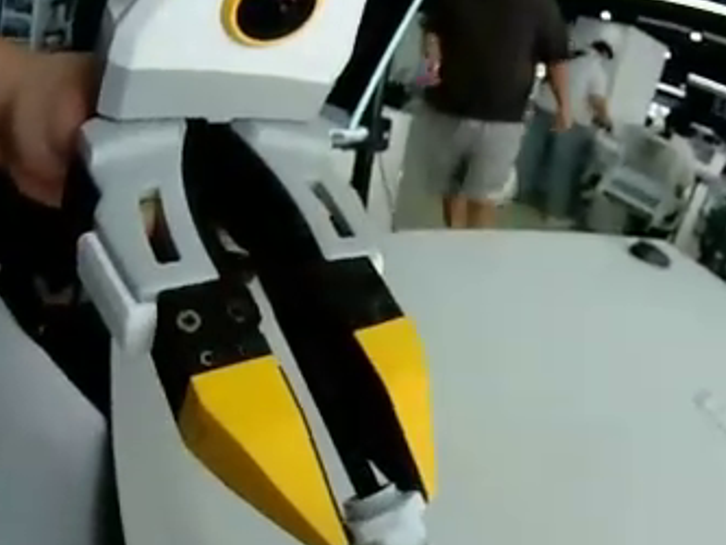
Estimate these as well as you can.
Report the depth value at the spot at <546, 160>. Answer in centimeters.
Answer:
Roughly 331.6 cm.
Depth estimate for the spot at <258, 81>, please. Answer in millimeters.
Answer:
Somewhere near 134 mm.
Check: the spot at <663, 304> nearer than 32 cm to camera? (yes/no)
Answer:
No.
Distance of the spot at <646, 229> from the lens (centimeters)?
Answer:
Looks like 254.8 cm.
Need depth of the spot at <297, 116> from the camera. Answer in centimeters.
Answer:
I'd say 15.8 cm.
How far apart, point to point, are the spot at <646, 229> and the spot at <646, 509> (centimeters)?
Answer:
279.3 cm or so.
